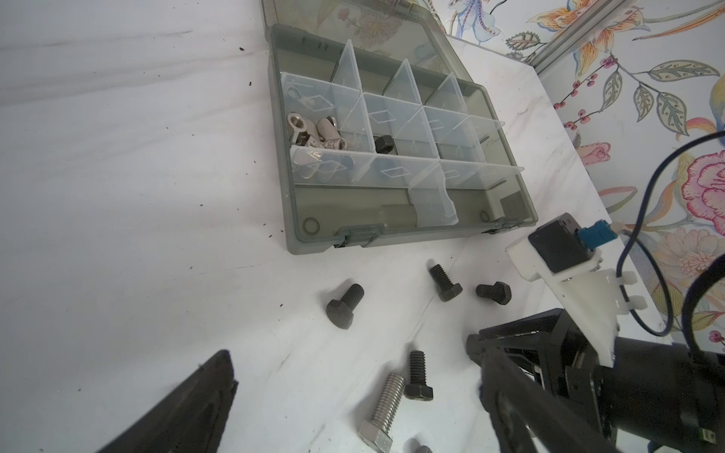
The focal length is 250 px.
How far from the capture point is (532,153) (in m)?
0.47

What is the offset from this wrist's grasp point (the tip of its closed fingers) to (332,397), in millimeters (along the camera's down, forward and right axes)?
(76, 100, -19)

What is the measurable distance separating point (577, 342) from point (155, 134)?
361 mm

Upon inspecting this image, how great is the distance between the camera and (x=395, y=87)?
30.7 centimetres

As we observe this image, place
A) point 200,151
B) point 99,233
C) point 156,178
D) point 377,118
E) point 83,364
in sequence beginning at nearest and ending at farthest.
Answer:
point 83,364 → point 99,233 → point 156,178 → point 200,151 → point 377,118

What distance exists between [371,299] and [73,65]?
295mm

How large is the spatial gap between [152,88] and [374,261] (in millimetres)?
240

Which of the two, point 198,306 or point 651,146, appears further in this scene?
point 651,146

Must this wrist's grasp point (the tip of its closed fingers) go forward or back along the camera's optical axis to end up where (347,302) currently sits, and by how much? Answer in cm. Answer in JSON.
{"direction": "forward", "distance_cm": 11.6}

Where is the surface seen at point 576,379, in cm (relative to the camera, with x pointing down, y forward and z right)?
(9.6, 16.2, 14.0)

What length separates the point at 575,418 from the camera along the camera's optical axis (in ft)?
0.21

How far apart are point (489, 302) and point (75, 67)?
17.05 inches

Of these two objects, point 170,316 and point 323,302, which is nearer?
point 170,316

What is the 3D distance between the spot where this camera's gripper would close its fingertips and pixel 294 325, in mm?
120

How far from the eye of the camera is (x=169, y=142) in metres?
0.21

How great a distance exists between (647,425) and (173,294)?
1.022 ft

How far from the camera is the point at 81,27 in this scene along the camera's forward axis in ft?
0.68

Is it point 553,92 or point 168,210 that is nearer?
point 168,210

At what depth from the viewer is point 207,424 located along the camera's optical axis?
3.19 inches

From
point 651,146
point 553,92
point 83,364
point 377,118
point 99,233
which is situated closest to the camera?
point 83,364

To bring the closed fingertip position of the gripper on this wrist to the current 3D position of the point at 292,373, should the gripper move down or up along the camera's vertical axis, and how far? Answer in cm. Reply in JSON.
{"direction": "down", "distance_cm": 5.6}

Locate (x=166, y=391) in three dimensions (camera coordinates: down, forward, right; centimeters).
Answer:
(9.9, 15.7, -11.9)

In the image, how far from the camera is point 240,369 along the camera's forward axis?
0.18 meters

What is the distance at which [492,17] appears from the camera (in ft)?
1.75

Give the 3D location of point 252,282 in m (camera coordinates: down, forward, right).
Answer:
(0.046, 0.197, -0.082)

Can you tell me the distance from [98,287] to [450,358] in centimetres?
28.3

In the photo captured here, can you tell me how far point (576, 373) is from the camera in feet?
0.54
